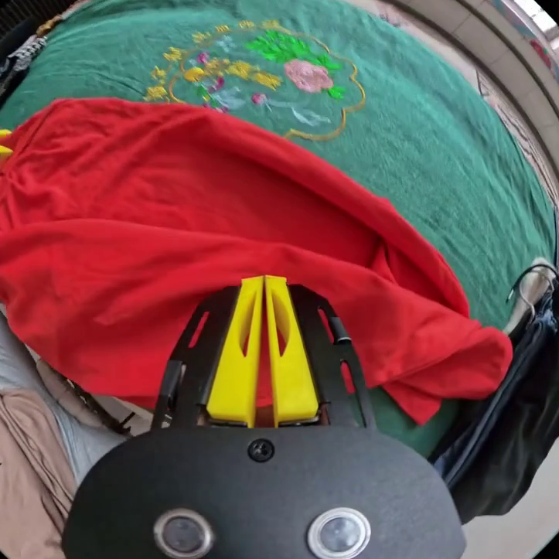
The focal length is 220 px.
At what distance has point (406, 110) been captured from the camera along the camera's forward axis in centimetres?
24.7

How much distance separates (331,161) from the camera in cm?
23.5

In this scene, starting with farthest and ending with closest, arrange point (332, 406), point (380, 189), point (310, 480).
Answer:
1. point (380, 189)
2. point (332, 406)
3. point (310, 480)

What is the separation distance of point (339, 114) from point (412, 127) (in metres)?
0.12

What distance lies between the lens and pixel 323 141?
23.4 cm

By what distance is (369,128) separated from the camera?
0.788 ft

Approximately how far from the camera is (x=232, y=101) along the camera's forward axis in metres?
0.22

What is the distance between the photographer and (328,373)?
0.07 metres

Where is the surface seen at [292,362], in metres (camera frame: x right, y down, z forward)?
(0.005, 0.029, 0.075)

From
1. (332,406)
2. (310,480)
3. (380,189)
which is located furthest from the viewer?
(380,189)

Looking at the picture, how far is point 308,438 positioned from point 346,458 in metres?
0.01

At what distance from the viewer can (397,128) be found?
0.24m

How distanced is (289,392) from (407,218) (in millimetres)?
265

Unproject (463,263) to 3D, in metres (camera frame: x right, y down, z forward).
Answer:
(0.277, -0.026, 0.262)

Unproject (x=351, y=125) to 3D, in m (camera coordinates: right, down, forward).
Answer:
(0.096, -0.200, 0.238)

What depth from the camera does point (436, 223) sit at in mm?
251

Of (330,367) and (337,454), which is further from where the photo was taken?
(330,367)

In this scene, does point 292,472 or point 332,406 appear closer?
point 292,472

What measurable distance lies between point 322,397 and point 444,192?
34.0 cm

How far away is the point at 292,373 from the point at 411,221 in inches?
10.33

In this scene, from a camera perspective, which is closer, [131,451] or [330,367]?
[131,451]

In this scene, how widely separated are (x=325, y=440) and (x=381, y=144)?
1.047 ft

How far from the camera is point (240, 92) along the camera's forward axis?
225 mm
